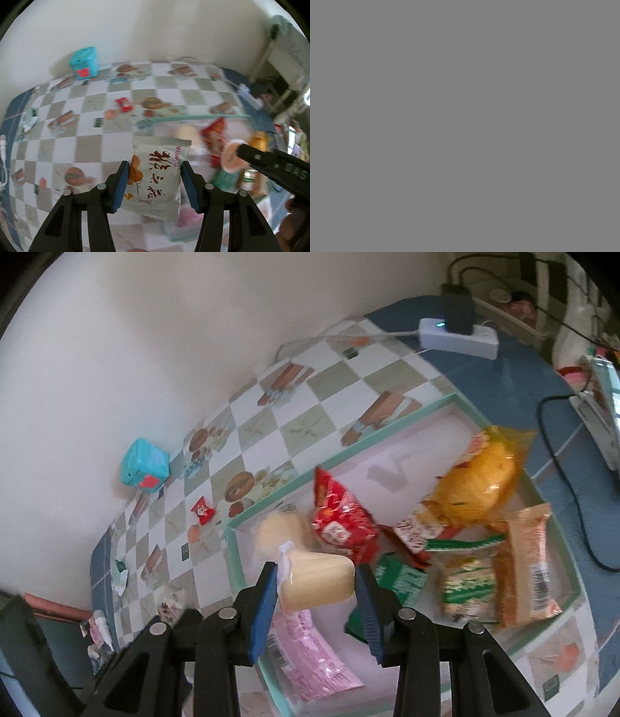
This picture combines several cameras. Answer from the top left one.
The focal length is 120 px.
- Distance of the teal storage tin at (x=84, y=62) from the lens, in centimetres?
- 26 centimetres
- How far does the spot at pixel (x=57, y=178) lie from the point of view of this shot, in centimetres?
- 18 centimetres
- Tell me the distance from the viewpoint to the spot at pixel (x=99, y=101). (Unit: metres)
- 0.28 metres
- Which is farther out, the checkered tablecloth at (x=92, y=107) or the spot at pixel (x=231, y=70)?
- the spot at pixel (x=231, y=70)
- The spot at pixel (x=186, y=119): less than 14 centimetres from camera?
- no
